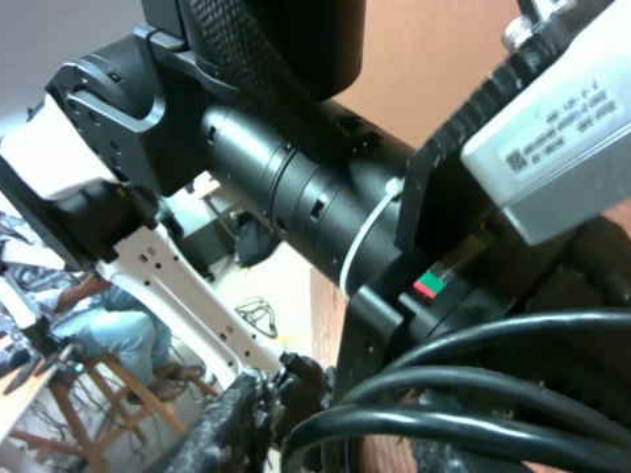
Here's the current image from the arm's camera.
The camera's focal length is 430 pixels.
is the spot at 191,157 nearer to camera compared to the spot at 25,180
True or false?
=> True.
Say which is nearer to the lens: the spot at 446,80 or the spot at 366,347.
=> spot at 366,347
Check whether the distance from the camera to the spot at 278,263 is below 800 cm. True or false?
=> True.
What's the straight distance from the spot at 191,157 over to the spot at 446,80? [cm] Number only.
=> 85.0
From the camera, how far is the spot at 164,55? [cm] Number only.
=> 14.7
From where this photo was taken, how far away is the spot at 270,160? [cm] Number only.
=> 14.9
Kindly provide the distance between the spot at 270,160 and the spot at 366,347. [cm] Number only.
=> 7.6
